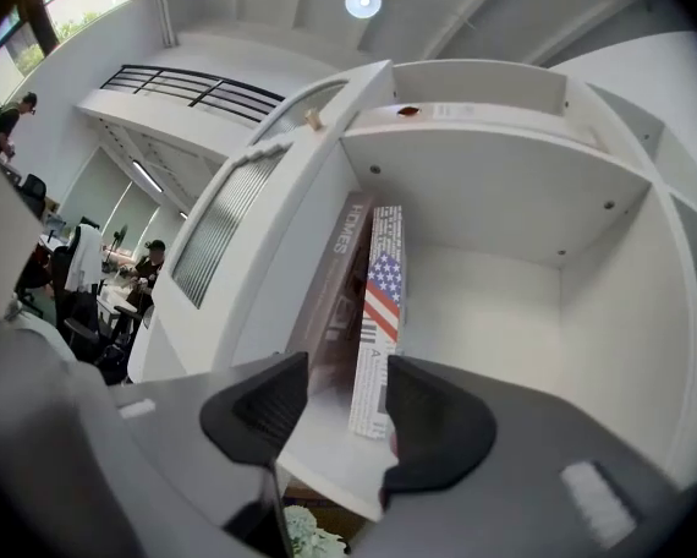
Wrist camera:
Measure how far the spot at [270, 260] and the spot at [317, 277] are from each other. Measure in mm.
approx. 72mm
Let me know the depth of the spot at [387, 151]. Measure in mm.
approx. 195mm
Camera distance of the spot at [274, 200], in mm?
approx. 169mm
